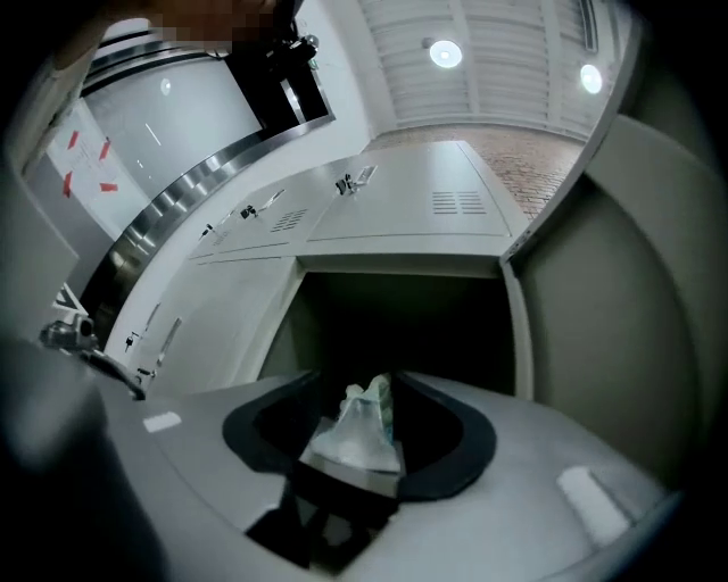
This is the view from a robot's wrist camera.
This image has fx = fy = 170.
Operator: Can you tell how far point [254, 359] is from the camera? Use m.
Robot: around 0.17 metres
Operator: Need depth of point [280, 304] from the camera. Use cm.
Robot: around 20 centimetres
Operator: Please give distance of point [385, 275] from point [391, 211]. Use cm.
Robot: around 10 centimetres
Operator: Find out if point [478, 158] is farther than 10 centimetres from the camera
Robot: yes
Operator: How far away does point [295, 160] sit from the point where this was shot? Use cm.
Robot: around 97 centimetres
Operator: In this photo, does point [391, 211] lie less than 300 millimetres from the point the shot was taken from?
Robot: yes
